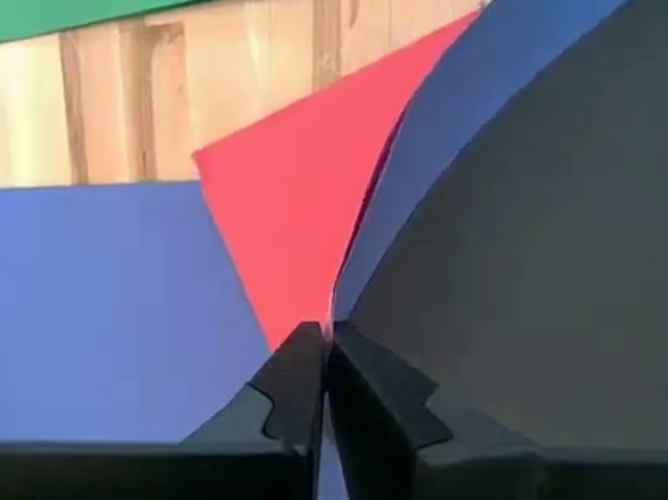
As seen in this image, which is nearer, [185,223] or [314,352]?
[314,352]

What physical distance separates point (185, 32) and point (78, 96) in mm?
80

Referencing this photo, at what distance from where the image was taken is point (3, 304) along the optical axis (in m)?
0.331

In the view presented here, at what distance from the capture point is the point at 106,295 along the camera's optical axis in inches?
12.17

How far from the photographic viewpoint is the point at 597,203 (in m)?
0.227

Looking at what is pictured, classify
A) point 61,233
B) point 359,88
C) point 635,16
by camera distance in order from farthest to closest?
point 61,233, point 359,88, point 635,16

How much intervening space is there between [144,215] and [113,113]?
0.205 feet

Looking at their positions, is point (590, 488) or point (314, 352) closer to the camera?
point (590, 488)

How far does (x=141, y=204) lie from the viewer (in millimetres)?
295

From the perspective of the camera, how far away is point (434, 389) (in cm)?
7.8

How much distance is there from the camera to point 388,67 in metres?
0.250

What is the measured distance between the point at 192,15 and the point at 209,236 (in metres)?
0.120

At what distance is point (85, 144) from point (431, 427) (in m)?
0.298

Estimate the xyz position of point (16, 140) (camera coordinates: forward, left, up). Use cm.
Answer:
(31.2, 20.5, 7.1)

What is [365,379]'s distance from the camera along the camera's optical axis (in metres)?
0.079

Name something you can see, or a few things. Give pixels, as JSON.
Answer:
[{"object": "blue strip", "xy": [442, 125]}]

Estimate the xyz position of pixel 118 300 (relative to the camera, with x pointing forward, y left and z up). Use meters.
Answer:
(0.307, 0.134, -0.031)

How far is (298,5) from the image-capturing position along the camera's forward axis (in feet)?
0.851
